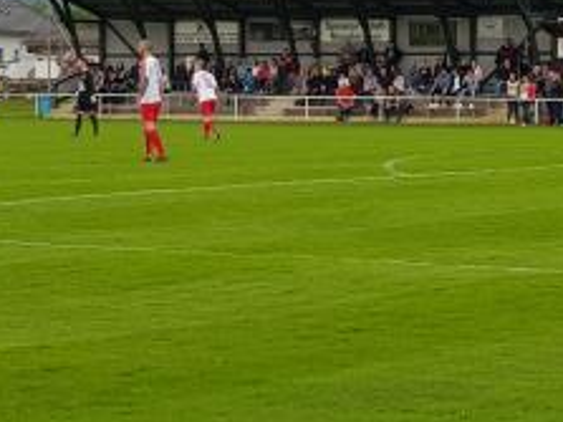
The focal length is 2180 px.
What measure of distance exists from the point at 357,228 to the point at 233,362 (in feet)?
29.2

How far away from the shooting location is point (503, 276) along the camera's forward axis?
648 inches

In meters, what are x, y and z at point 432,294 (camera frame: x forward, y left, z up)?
(15.35, -1.07, -0.59)

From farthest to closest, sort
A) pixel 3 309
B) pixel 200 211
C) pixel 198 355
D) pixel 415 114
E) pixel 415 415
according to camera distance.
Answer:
1. pixel 415 114
2. pixel 200 211
3. pixel 3 309
4. pixel 198 355
5. pixel 415 415

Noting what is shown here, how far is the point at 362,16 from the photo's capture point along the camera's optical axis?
3065 inches

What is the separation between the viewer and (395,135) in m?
51.5

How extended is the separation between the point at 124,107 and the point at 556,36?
15.5m

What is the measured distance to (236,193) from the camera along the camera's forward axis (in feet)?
85.3

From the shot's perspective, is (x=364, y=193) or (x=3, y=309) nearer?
(x=3, y=309)

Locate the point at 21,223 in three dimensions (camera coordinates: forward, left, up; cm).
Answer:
(2161, 255, -12)

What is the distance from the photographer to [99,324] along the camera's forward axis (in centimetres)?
1378

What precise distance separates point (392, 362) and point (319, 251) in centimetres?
653

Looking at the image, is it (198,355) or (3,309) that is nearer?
(198,355)

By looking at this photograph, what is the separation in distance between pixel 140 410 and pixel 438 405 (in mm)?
1442

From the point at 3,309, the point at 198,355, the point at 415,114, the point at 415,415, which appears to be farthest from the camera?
the point at 415,114

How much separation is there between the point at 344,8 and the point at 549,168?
46.3 metres

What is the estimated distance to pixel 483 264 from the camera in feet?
57.2

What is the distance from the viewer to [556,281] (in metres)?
16.1

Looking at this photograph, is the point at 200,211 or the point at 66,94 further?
the point at 66,94

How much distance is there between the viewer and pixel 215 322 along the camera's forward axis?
45.4ft

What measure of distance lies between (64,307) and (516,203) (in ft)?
33.8

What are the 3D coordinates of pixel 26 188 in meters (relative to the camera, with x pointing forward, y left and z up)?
(27.40, 3.17, 0.29)

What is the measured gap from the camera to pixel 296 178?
96.8 feet
